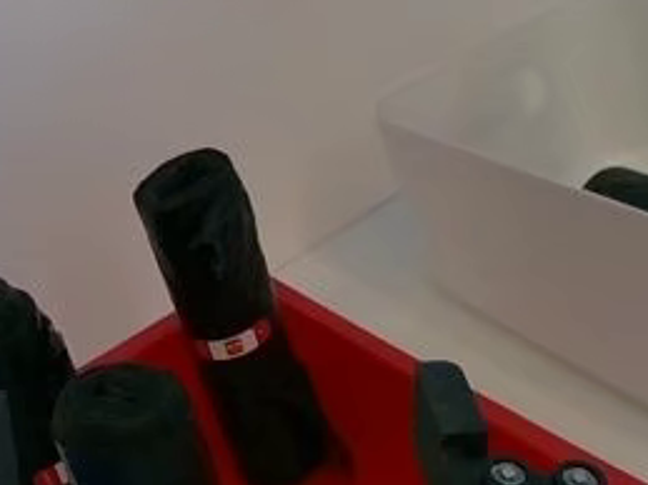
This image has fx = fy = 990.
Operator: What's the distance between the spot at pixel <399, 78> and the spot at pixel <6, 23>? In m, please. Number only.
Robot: 0.276
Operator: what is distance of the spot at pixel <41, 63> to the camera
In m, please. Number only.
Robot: 0.505
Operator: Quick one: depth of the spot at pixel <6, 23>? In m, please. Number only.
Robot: 0.486
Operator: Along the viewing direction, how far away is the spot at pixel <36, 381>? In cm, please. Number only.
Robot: 36.1
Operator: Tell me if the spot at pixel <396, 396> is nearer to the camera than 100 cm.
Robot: Yes.
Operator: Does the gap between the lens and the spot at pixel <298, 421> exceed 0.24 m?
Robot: Yes.
